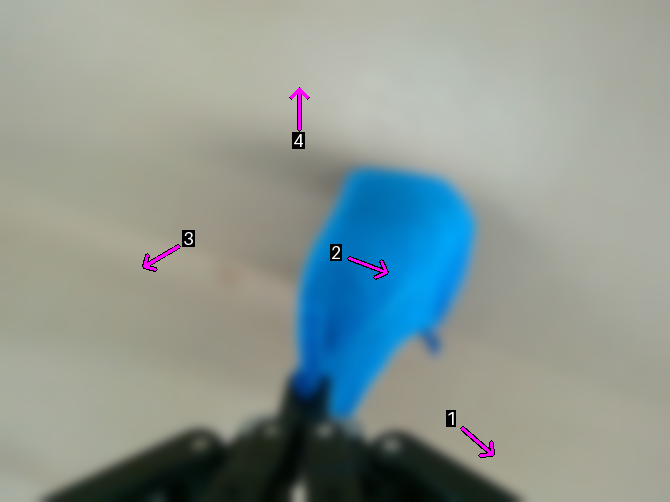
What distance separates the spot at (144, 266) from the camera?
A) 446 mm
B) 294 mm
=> A
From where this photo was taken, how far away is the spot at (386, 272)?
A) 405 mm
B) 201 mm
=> B
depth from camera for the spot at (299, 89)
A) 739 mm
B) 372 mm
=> B
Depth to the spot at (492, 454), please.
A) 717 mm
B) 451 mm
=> B
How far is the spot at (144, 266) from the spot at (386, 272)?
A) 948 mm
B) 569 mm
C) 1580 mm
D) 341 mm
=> D
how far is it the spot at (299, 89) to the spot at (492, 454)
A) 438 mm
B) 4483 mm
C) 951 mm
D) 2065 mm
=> A
